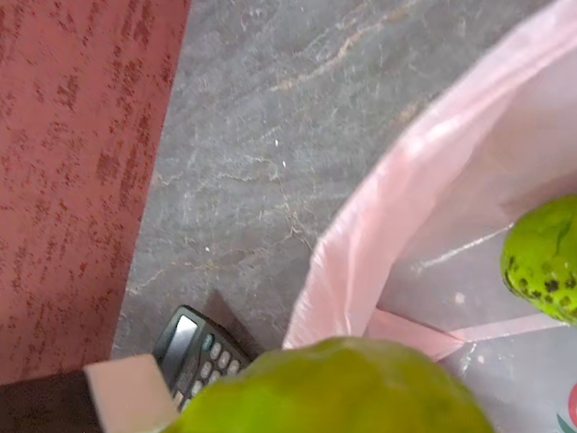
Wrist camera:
Operator: how much farther is the spot at (76, 136) compared to the spot at (266, 242)
a: 169 millimeters
b: 292 millimeters
c: 98 millimeters
d: 56 millimeters
Robot: a
Operator: how much farther is the spot at (259, 276) compared to the spot at (468, 27)
a: 92 millimeters
b: 175 millimeters
Robot: a
Operator: how much farther is the spot at (195, 205) compared to the spot at (466, 30)
a: 398 millimeters
b: 95 millimeters
c: 194 millimeters
d: 816 millimeters
Robot: c
Operator: distance camera the spot at (341, 73)
a: 239 millimeters
b: 464 millimeters
c: 901 millimeters
Robot: b
